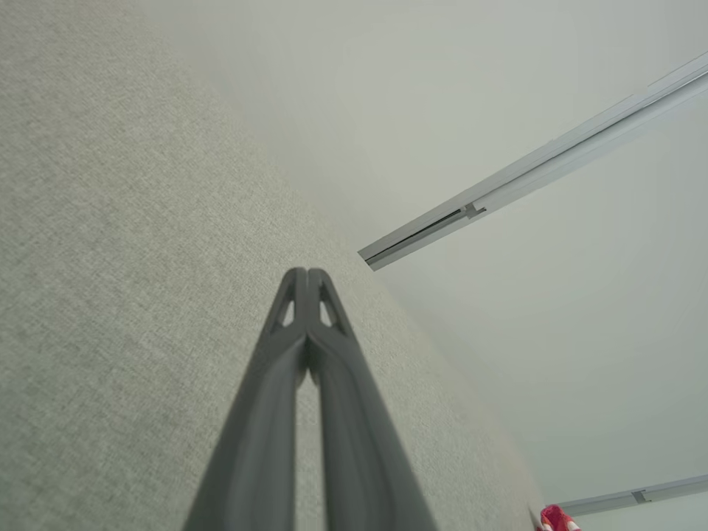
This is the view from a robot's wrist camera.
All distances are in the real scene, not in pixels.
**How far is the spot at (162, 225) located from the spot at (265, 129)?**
52.4 cm

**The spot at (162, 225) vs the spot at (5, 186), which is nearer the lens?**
The spot at (5, 186)

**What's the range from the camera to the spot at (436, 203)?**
72.1 cm

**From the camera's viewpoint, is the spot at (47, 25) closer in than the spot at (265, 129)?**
Yes

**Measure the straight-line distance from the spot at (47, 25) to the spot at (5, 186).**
13.9 cm

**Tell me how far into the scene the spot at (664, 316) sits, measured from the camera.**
81.3 cm

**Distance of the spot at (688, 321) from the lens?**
81.0 cm

